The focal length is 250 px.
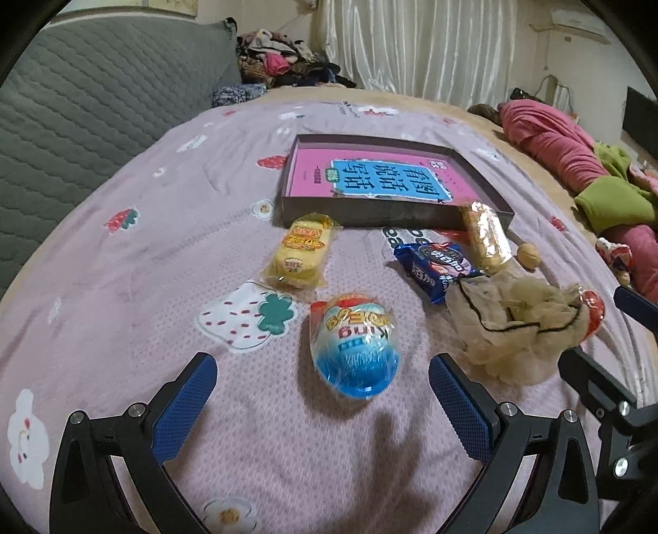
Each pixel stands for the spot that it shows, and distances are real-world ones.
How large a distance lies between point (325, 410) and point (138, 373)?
136 millimetres

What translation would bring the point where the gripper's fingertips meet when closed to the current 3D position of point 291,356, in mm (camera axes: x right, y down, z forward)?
(-22, 15, 33)

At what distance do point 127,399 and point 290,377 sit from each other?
12.3 centimetres

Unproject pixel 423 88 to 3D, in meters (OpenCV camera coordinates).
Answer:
(1.016, -1.984, 1.902)

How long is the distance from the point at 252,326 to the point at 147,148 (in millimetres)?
762

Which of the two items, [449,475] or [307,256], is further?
[307,256]

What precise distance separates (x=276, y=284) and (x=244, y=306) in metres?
0.033

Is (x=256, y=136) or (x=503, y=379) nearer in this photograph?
(x=503, y=379)

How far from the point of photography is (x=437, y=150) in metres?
0.412

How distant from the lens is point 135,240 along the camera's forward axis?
0.235 metres

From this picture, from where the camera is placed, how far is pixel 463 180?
36.7 centimetres

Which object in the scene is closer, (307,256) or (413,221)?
(307,256)

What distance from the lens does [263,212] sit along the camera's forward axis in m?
0.281

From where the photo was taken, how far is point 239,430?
4.93 inches

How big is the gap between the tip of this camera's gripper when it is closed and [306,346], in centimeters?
4.1

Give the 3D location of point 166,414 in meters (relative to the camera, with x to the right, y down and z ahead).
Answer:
(-0.052, 0.044, 0.063)

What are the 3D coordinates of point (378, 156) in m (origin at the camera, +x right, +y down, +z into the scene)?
(0.095, -0.221, 0.404)

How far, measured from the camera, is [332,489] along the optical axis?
10.5 cm

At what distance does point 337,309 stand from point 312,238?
3.75 inches

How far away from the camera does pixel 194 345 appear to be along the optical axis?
0.160m

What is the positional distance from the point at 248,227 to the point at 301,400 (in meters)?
0.186

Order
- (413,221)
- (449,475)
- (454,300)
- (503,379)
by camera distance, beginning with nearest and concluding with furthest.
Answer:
1. (449,475)
2. (503,379)
3. (454,300)
4. (413,221)

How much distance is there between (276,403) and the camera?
0.139 metres

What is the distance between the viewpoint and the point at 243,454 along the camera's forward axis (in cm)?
11.5

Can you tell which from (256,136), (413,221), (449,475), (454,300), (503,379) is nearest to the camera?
(449,475)

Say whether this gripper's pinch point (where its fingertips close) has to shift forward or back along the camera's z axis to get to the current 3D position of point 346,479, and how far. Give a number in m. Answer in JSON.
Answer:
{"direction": "back", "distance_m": 0.022}

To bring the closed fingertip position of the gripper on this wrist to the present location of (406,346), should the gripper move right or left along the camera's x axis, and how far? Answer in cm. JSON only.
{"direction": "right", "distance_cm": 5.8}
